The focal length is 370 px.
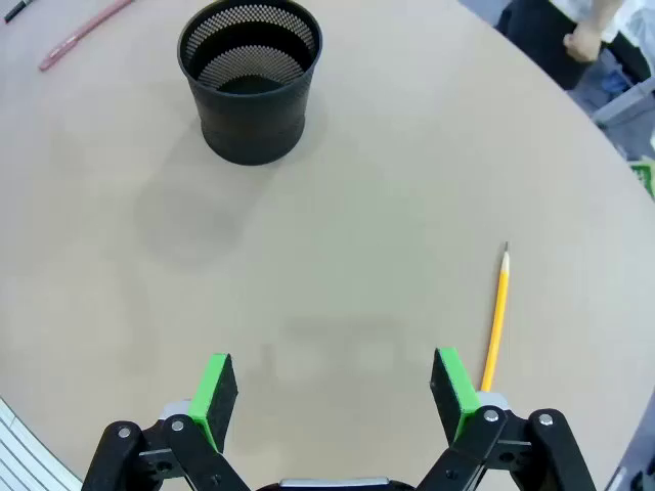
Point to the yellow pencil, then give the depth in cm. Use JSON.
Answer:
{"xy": [496, 317], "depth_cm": 28.2}

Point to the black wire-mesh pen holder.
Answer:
(251, 77)

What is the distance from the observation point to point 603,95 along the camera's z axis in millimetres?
1440

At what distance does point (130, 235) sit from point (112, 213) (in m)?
0.025

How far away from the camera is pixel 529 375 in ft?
0.935

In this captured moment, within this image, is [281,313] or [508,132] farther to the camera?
[508,132]

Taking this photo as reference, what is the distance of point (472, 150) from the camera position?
307 millimetres

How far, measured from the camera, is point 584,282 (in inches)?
12.13

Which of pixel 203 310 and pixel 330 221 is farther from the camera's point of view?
pixel 330 221

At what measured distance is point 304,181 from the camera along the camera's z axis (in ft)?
0.914

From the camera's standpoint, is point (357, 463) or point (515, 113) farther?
point (515, 113)

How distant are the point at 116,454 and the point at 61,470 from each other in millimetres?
245

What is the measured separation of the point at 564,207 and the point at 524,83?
0.140m

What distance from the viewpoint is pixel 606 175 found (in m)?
0.335

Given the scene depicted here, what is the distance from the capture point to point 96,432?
22.5 cm

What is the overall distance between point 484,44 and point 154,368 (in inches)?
17.24

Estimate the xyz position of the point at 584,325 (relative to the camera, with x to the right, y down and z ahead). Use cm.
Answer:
(25.5, 7.0, 30.2)

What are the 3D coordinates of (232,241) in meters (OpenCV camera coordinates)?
(-0.068, -0.009, 0.264)

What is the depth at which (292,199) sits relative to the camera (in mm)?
275
